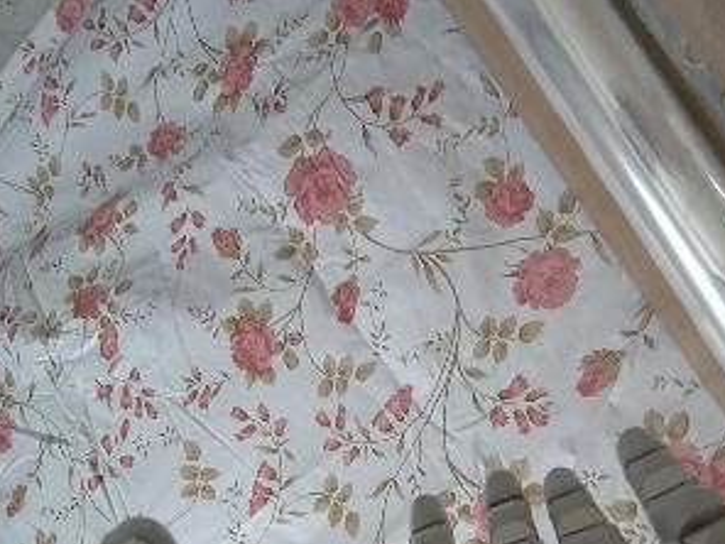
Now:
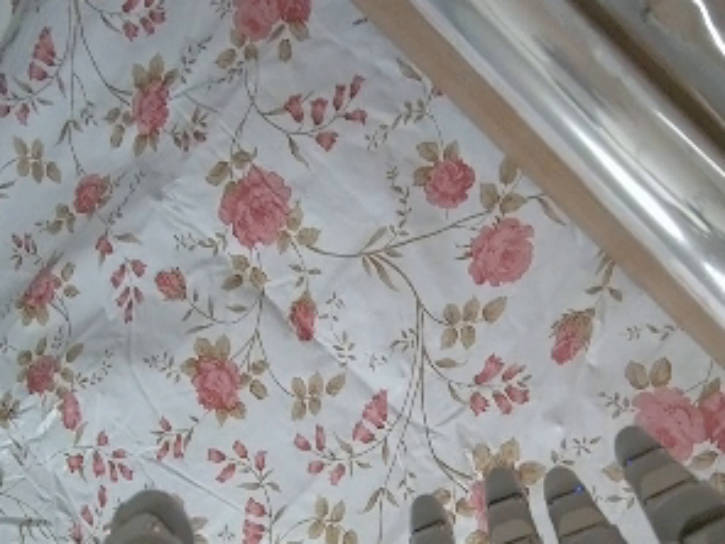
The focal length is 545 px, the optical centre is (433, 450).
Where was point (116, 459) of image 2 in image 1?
[144, 397]
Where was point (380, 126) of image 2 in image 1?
[453, 134]
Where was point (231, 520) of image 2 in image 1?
[242, 478]
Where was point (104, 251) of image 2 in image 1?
[168, 197]
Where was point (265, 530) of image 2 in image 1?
[273, 494]
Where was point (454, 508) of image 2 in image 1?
[456, 512]
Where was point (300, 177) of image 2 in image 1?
[367, 166]
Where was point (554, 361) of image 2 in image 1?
[578, 393]
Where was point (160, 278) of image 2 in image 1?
[217, 234]
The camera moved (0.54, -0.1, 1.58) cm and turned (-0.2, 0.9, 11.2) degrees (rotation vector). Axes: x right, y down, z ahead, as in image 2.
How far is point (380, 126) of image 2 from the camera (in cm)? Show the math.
Same point in image 1: (453, 134)
Lens distortion: small, but non-square pixels can throw off triangulation
Depth by eye ≈ 54.8 cm
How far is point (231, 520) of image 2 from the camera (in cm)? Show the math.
Same point in image 1: (242, 478)
Lens distortion: small
With the camera's turn undone = (242, 478) rotated by (0.2, -0.9, -11.2) degrees = (241, 514)
Shift in x = 241 - 231 = 10 px
Pixels from centre = 241 - 433 = -192 px
Depth = (focal length × move right - pixels from centre × move ahead) / shift = (545 × 0.54 - (-192) × 1.58) / 10 = (294.3 - (-303.36)) / 10 = 597.66 / 10 = 59.8 cm
